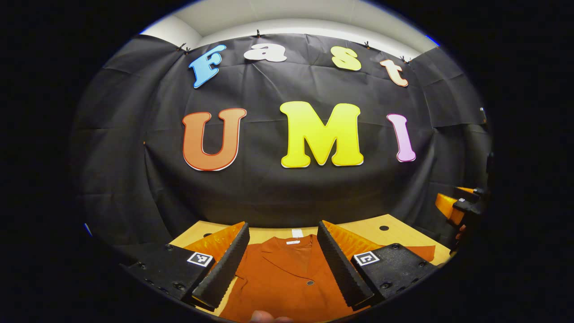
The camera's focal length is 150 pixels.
From this vantage point, how far off is the black cloth wall at pixel (287, 193)? Measure in cm. Tell me briefly.
About 56.0cm.
From this vantage point, how far off is point (394, 189)? Measure in cm. Tell me briefly.
About 58.7cm.
From this vantage point, how far off is the wooden table at pixel (367, 229)? Measure in cm. Tell me briefly.
About 52.0cm.
From this vantage point, how far off is point (406, 141)? Measure in cm. Tell me briefly.
About 54.5cm.
